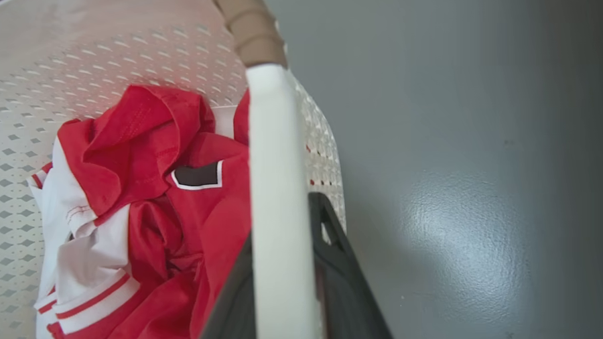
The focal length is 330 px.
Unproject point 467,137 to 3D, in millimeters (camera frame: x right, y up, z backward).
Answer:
(109, 21, -221)

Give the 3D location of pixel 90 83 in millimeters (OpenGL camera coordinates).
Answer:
(-136, 56, -204)

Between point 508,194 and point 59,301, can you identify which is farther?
point 508,194

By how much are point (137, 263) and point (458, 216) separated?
8.13 inches

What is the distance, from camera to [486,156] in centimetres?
21.7

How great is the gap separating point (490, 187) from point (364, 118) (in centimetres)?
9.2

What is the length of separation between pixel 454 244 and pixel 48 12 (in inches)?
10.50

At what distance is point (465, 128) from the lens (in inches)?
8.75

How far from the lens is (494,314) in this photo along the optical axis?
209 millimetres

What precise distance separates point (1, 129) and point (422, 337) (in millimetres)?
321

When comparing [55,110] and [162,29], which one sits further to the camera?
[55,110]

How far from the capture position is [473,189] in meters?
0.218

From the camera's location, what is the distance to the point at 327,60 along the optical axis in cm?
24.5

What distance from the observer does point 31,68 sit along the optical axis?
0.615 ft

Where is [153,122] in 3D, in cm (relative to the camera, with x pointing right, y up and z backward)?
(-9.2, 2.9, -19.9)

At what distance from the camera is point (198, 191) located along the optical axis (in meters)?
0.186

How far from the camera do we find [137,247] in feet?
0.639

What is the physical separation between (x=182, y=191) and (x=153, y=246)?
41 millimetres

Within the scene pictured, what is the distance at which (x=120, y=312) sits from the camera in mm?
176

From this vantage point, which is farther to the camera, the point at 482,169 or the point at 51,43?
the point at 482,169

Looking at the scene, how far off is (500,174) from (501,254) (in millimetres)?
51
